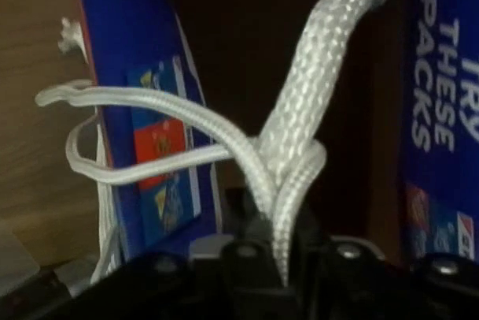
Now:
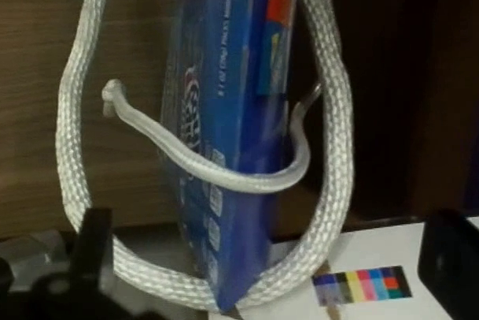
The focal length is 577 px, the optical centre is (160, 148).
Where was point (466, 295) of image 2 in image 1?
on the gripper
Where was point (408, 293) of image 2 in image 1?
hidden
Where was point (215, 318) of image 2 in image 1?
out of view
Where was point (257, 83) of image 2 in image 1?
moved
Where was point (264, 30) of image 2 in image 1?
moved
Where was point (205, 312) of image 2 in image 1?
out of view
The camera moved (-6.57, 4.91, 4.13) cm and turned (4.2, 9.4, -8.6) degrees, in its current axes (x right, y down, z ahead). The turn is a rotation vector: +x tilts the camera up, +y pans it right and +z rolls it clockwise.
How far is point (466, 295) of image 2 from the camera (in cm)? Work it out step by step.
Same point in image 1: it moves with the camera, so can't triangulate
Depth by eye: about 13.8 cm
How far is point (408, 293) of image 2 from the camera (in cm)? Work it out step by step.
Same point in image 1: hidden, so can't triangulate
Depth by eye: about 25.1 cm
